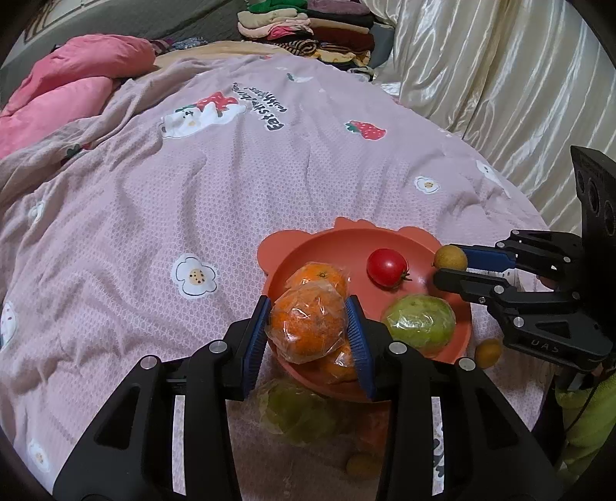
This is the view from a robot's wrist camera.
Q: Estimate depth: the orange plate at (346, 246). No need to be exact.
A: 7 in
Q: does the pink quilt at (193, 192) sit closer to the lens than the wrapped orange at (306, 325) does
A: no
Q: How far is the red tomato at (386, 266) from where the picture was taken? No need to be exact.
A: 7 in
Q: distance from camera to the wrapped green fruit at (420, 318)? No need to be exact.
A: 5 in
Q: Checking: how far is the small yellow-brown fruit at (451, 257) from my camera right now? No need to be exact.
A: 6 in
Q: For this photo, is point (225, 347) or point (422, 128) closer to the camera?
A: point (225, 347)
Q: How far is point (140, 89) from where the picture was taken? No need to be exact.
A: 11 in
